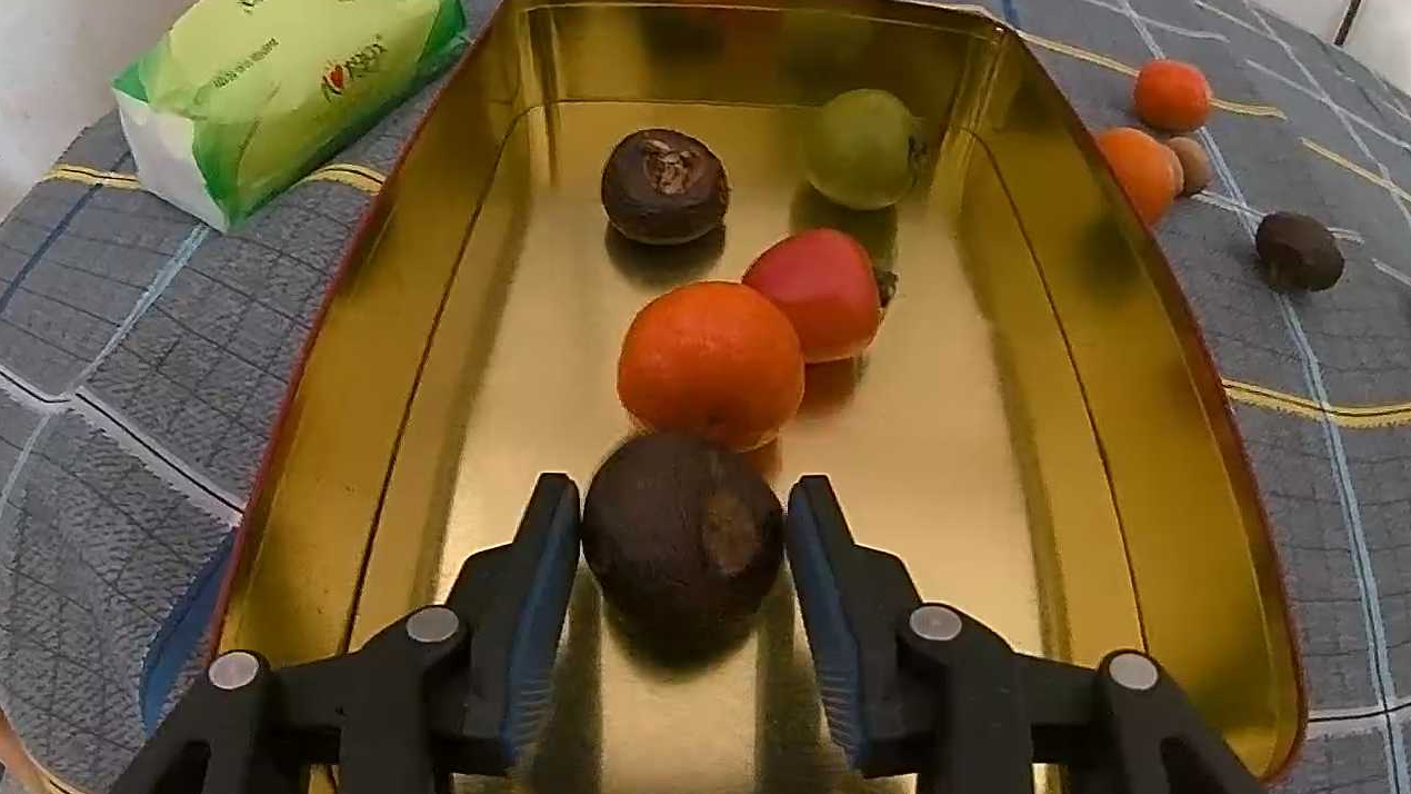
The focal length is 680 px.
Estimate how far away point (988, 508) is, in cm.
14.5
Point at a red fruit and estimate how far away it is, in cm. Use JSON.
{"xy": [816, 274], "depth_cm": 15.3}
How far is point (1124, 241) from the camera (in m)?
0.143
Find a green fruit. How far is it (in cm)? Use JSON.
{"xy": [866, 148], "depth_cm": 18.7}
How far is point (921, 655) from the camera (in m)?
0.070
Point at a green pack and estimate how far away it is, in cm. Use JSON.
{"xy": [303, 48], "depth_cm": 19.8}
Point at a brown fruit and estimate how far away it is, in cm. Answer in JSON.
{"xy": [680, 525], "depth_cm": 10.8}
